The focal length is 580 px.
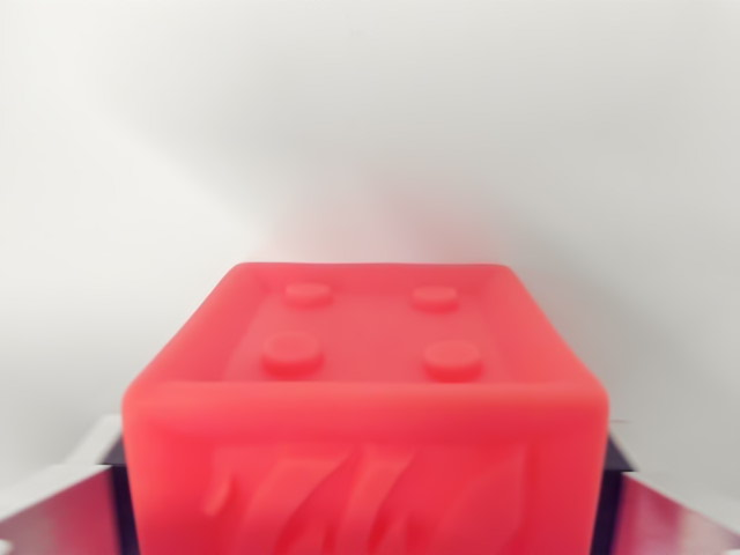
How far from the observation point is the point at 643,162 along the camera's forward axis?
4.38 inches

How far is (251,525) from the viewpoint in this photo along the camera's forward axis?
3.09 inches

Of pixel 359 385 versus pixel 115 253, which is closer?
pixel 359 385

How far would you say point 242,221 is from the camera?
0.376ft

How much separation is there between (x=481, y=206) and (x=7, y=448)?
11.4 cm

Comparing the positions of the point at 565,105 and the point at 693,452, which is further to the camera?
the point at 693,452

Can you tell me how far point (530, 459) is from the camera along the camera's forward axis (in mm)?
77

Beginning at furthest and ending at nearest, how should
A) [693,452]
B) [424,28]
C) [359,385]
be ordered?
[693,452]
[424,28]
[359,385]

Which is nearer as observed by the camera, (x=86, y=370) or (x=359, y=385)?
(x=359, y=385)

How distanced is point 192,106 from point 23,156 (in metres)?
0.034

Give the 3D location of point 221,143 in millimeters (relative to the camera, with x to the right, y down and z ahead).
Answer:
(-30, -25, 110)

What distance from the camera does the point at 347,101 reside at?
108 mm

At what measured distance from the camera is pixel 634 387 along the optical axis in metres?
0.124

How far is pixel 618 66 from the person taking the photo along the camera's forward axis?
107 mm

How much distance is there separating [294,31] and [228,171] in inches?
1.11

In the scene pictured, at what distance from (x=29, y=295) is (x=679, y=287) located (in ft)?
0.429

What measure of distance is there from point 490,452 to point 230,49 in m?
0.082

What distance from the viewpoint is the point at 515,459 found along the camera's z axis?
0.077 m

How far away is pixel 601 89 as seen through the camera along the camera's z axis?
10.8 cm

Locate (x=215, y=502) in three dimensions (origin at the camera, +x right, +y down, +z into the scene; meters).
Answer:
(-0.021, 0.029, 0.078)

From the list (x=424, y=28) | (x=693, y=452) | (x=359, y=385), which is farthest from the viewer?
(x=693, y=452)

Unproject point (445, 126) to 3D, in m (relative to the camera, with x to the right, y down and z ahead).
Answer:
(0.013, -0.029, 0.109)

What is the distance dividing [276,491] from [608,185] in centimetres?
8.2
